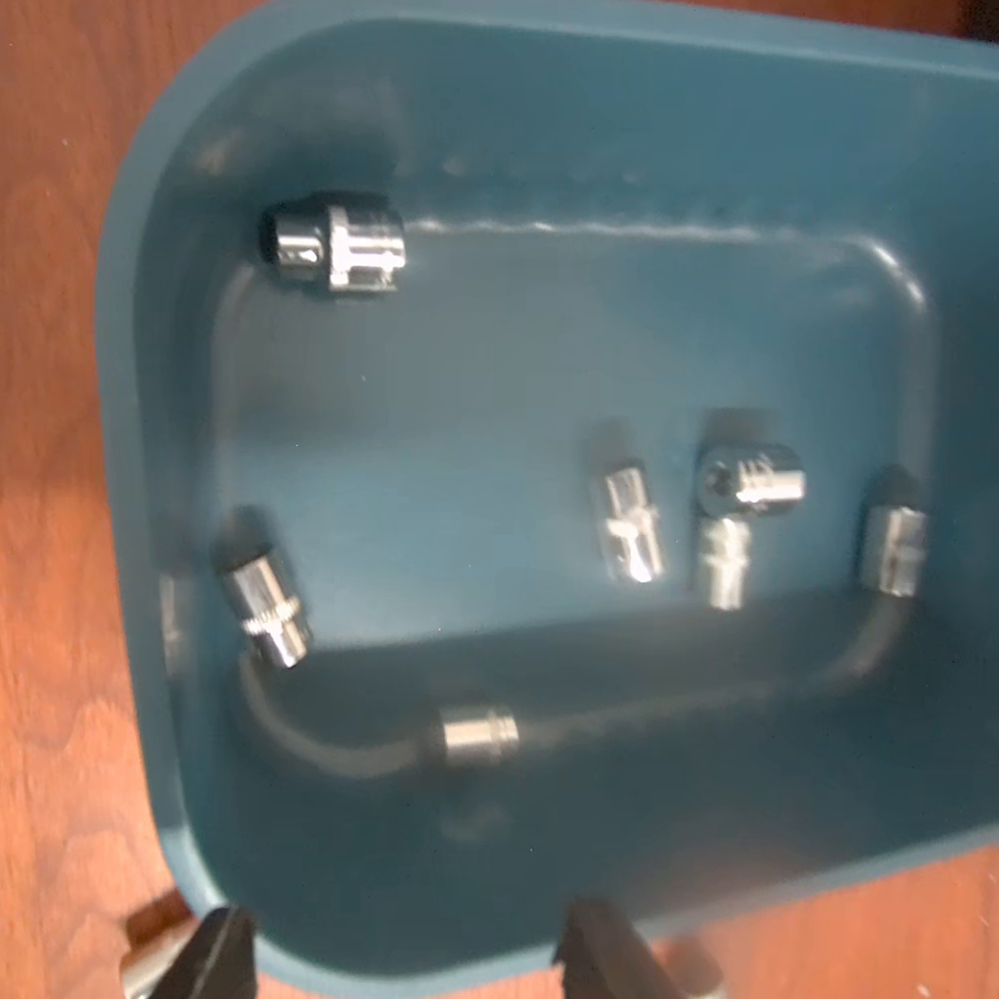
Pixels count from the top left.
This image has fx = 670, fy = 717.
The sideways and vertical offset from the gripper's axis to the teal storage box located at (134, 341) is 4.4 cm to the left and 6.6 cm up.
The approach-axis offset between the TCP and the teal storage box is 4.2 cm.
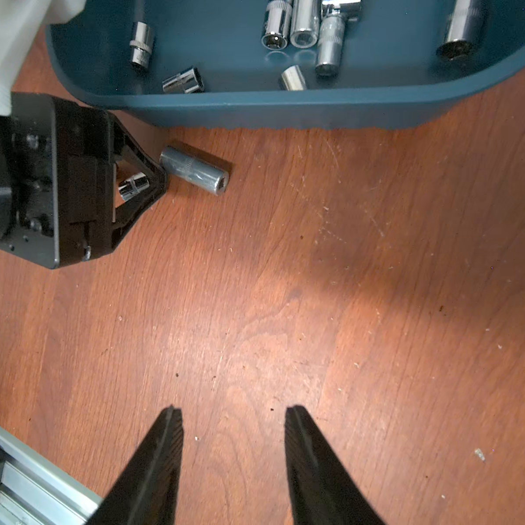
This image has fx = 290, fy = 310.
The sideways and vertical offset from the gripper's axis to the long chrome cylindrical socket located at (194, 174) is 3.1 cm to the left and 4.8 cm up.
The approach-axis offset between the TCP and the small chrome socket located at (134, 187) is 15.1 cm.
